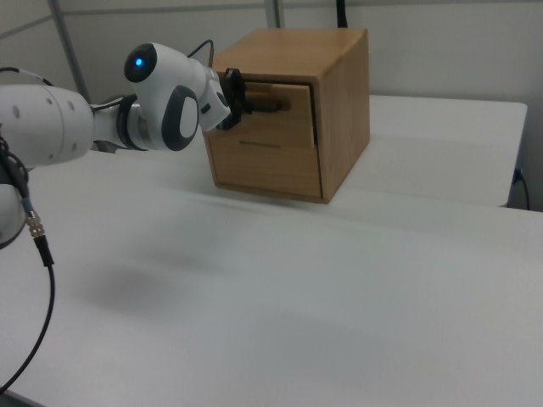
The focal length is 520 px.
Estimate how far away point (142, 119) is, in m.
0.883
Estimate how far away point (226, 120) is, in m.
1.094
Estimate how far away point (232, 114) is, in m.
1.131
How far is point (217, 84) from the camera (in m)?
0.977
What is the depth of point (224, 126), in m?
1.087
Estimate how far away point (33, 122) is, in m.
0.637
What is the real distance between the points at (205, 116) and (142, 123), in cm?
13.2
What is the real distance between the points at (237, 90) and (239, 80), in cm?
3.2
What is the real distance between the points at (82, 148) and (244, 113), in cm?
49.6
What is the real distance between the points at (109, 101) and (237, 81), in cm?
28.6
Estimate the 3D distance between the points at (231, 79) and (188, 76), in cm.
19.4
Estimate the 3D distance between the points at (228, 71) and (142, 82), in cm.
28.2
